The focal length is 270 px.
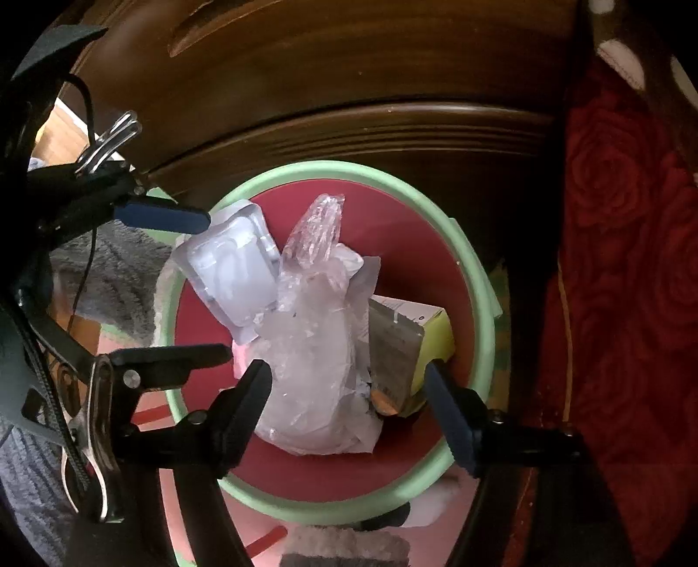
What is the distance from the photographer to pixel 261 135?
0.158 metres

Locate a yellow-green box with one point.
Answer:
(436, 332)

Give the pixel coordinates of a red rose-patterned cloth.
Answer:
(620, 262)

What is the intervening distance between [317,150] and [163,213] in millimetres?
112

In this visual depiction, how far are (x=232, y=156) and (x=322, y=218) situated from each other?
0.093 m

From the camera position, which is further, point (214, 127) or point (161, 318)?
point (161, 318)

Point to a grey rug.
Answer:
[114,271]

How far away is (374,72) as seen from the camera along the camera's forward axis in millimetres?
107

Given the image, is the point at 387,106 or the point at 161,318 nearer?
the point at 387,106

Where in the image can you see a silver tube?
[393,358]

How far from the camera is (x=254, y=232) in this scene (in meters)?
0.188

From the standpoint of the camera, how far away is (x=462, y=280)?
140 millimetres

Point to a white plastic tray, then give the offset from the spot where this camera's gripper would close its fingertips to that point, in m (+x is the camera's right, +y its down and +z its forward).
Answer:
(236, 271), offset (-0.085, -0.052, 0.059)

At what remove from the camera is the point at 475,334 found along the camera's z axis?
0.129 metres

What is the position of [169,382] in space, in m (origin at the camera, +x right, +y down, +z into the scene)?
(-0.074, 0.037, 0.088)

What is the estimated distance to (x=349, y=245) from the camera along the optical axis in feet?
0.658

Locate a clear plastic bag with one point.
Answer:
[314, 349]

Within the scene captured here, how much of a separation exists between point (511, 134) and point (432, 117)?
0.053 meters

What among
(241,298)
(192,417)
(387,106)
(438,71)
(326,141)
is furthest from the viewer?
(241,298)

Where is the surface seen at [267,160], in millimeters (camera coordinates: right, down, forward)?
(-62, -103, 184)

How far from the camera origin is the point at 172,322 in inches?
7.65

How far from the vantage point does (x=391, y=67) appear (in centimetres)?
10.2

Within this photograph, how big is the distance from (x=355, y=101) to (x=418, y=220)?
8.3cm
